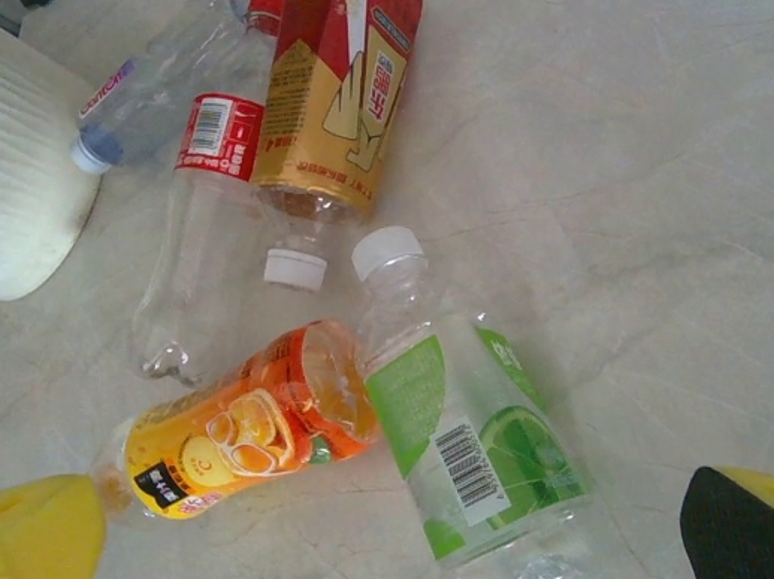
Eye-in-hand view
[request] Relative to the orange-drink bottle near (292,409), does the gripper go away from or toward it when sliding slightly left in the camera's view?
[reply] toward
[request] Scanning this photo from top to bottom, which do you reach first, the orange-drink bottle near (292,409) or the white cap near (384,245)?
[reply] the white cap
